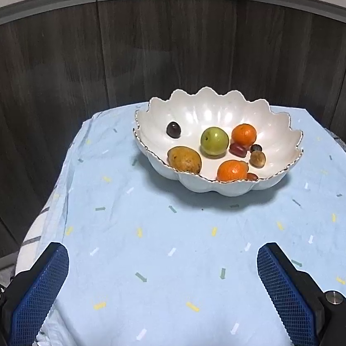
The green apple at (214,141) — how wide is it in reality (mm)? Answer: 50 millimetres
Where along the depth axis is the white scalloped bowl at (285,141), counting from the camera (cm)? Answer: 40.6 centimetres
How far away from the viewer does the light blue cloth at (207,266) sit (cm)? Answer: 28.2 centimetres
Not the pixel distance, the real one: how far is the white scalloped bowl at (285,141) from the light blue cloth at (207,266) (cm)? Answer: 26.3 centimetres
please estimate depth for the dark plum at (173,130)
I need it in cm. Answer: 46.1 centimetres
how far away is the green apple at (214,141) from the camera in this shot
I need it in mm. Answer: 406 millimetres
